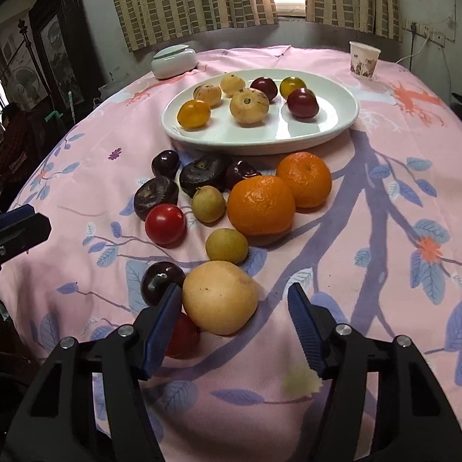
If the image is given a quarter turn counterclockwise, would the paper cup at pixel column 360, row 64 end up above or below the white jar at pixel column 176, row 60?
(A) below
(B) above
(B)
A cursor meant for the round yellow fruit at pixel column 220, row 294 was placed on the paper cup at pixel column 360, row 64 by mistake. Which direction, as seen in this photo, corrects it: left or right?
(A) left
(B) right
(A)
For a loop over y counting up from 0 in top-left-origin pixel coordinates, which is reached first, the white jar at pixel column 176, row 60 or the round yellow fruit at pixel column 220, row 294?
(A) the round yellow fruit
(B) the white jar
(B)
